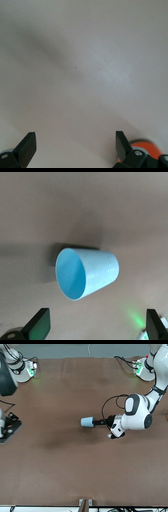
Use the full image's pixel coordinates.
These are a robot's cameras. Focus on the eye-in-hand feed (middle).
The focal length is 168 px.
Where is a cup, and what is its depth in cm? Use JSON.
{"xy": [86, 272], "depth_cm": 22.1}
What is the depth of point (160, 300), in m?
0.654
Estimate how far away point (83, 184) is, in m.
0.217
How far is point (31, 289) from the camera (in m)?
0.263
